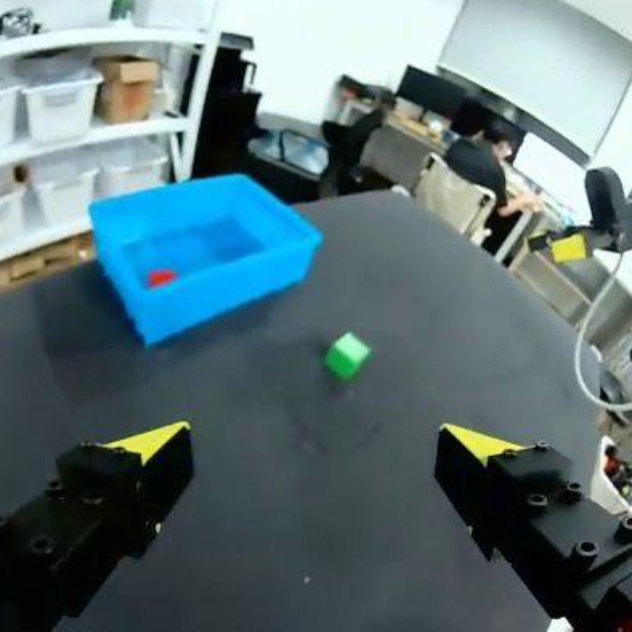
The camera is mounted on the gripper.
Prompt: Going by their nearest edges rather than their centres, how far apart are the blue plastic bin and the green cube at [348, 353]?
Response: 9 centimeters

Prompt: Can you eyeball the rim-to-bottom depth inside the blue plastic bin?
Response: 7 centimeters

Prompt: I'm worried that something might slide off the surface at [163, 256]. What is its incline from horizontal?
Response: 3 degrees

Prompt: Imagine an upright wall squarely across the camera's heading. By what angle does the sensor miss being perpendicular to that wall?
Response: 48 degrees

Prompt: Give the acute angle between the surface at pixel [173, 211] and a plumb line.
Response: 4 degrees

